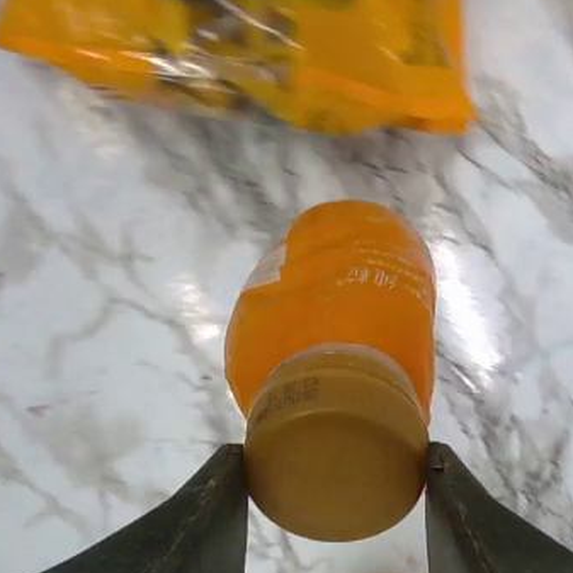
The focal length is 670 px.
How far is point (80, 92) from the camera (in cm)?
29.6
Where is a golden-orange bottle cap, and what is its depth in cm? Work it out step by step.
Position in the image: (337, 437)
Endpoints: (336, 347), (336, 539)
Size in the image = 539 - 347 = 192 px
Physical size ≈ 4.3 cm
Depth = focal length * physical size / size in the image = 670 * 4.3 / 192 = 15.0 cm
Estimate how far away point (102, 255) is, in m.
0.32
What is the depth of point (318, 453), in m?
0.14
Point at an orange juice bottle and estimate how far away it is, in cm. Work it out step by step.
Position in the image: (330, 339)
Endpoints: (226, 370), (432, 370)
Size in the image = 432 - 226 = 206 px
Physical size ≈ 5.7 cm
Depth = focal length * physical size / size in the image = 670 * 5.7 / 206 = 18.5 cm
